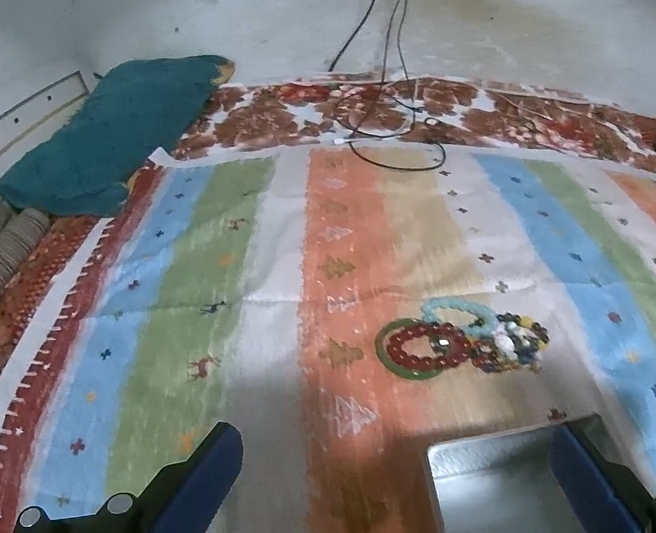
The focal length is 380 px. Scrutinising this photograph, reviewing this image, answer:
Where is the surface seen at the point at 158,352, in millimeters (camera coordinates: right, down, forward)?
(-183, 83, 365)

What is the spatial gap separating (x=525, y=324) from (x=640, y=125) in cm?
103.0

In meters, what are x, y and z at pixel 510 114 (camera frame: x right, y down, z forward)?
(0.446, -0.411, 0.841)

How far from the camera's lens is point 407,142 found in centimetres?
73.7

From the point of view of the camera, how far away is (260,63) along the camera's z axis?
957 mm

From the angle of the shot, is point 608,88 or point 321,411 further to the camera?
point 608,88

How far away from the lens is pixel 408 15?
2.767 feet

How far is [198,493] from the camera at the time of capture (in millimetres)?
79

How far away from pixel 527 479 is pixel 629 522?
0.239 meters

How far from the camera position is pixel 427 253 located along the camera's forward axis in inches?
18.23

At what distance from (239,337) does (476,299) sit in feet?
0.849

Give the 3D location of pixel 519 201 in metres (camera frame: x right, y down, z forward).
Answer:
(0.310, -0.117, 0.563)

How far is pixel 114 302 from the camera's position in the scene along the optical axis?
43.4cm

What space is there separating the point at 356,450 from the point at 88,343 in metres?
0.337

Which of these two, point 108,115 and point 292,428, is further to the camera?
point 108,115

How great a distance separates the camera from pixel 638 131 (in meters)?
0.818

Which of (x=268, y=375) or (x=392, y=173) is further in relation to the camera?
(x=392, y=173)

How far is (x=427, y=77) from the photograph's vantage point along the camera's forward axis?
0.934 m

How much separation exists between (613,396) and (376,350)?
0.248 m

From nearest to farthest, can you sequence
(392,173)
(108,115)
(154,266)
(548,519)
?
(548,519), (154,266), (392,173), (108,115)

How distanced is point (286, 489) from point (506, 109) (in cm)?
97.2

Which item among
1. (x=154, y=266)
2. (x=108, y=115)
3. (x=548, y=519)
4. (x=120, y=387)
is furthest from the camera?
(x=108, y=115)

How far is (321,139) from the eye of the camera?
2.481ft
